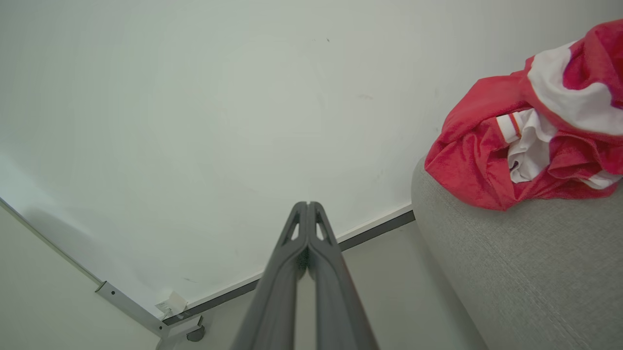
Q: I'd like to know which is nearer the camera: the point at (124, 28) or the point at (480, 111). Answer in a sentence.
A: The point at (480, 111) is nearer the lens.
Q: How far are the point at (416, 313) and the point at (480, 111) from each other? Tell me briefly.
A: Straight line: 49.2 cm.
Q: Is it the point at (114, 334) or the point at (460, 26) that's closer to the camera? Tell me briefly.
A: Going with the point at (460, 26).
Q: What distance is the point at (367, 195) from the camera at? Answer in a sentence.
A: The point at (367, 195) sits about 75.1 cm away.
